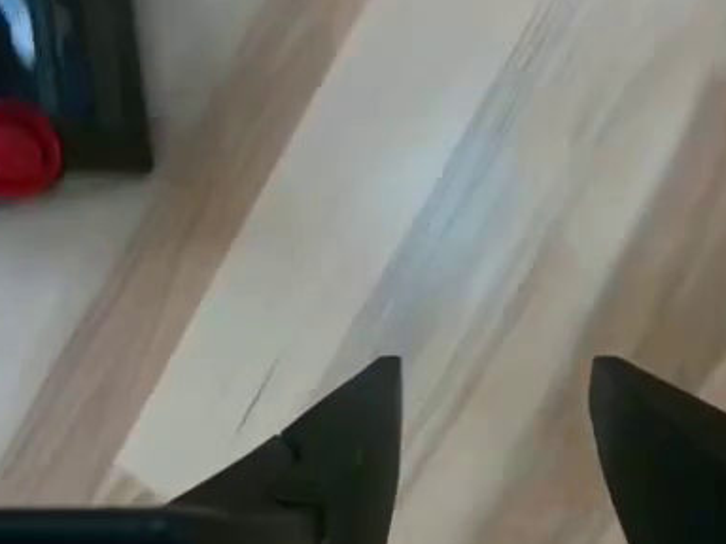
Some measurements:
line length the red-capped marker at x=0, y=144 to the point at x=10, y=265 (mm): 88
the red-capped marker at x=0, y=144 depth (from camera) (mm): 134
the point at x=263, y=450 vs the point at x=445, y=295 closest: point at x=263, y=450
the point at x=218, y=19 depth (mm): 187
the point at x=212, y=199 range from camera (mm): 187
